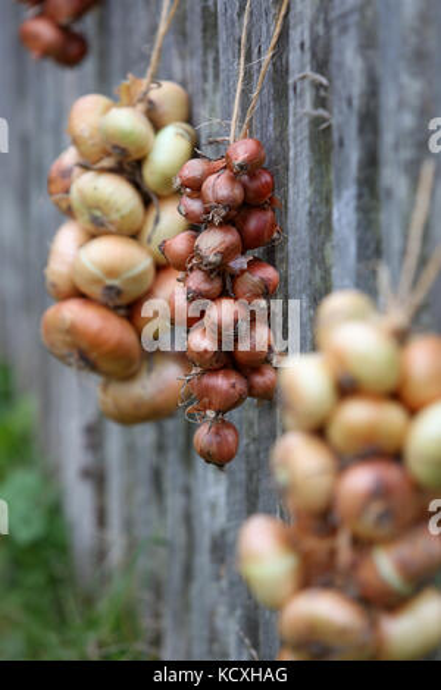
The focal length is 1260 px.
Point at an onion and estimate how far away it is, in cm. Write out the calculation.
Position in the image: (91, 338)
Edges: (43, 316), (140, 361)
Size in pixels = sqrt((140 - 43)^2 + (361 - 316)^2) = 107 px
True size ≈ 8.5 cm
Distance from the camera = focal length * true size / size in pixels = 1260 * 8.5 / 107 = 100.1 cm
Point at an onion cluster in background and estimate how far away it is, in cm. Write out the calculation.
Position in the image: (118, 244)
Edges: (112, 417), (133, 77)
Size in pixels = sqrt((133 - 112)^2 + (417 - 77)^2) = 341 px
True size ≈ 27.0 cm
Distance from the camera = focal length * true size / size in pixels = 1260 * 27.0 / 341 = 99.8 cm
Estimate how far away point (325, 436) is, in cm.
69.3
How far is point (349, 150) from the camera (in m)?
0.774
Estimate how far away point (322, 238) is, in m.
0.835
